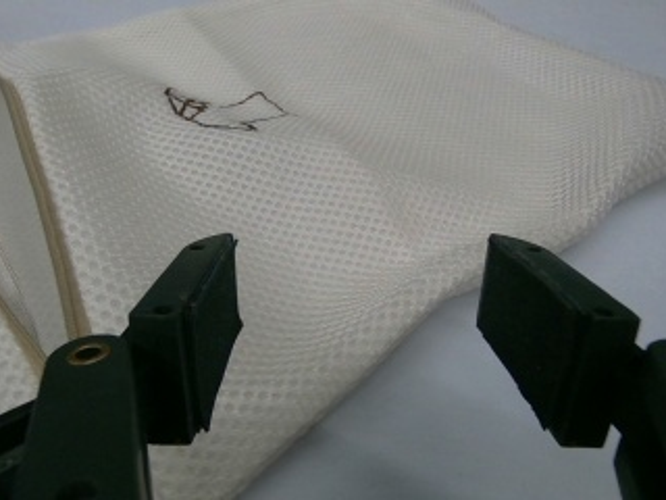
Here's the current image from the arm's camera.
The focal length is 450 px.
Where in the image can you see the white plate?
I can't spot any white plate.

From the surface at <96, 38>, how far is the surface at <596, 259>?
30.4cm

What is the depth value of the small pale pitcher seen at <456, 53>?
I don't see any small pale pitcher in this image.

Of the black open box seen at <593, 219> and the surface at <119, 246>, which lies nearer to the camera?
I don't see the black open box anywhere in the frame.

Where in the image do you see the bag, and how far from the camera (in centimeters)?
<379, 157>, 21.3cm

